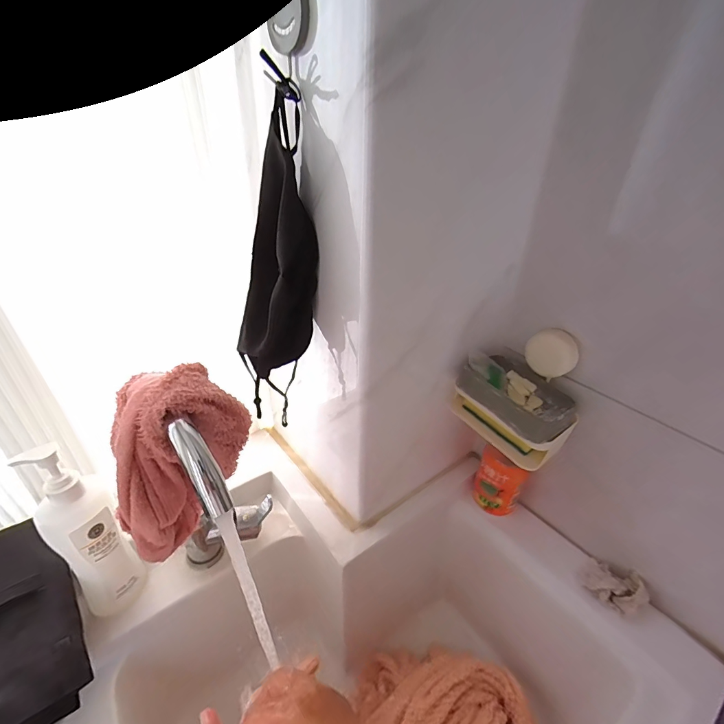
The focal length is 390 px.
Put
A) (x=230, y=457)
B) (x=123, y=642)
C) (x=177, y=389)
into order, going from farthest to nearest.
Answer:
1. (x=123, y=642)
2. (x=230, y=457)
3. (x=177, y=389)

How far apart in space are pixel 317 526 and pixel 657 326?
1.472 ft

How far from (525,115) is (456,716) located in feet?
2.265

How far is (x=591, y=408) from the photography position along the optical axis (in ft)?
1.498

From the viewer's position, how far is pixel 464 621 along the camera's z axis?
2.016 feet

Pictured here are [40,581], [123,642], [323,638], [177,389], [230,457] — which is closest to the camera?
[177,389]

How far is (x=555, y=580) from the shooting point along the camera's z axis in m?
0.487

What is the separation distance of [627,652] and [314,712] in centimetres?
34.9

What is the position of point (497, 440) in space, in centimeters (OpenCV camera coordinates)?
(16.3, 9.4, 46.7)

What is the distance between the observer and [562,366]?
0.448 metres

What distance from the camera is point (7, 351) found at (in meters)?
0.398

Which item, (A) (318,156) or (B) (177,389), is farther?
(A) (318,156)

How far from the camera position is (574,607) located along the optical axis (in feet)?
1.524

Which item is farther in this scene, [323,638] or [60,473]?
[323,638]

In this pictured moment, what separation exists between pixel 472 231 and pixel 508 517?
40.3cm

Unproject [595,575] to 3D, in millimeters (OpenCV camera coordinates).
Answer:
(278, 255, 463)

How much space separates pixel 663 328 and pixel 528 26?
33.2 cm

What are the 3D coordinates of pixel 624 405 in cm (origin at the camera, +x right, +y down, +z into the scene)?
(28.3, 4.7, 41.9)

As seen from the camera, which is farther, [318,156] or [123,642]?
[123,642]

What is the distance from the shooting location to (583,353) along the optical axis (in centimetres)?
43.9

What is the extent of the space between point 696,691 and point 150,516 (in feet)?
1.827

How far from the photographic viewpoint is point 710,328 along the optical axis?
1.088 feet

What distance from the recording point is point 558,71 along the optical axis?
0.389 m
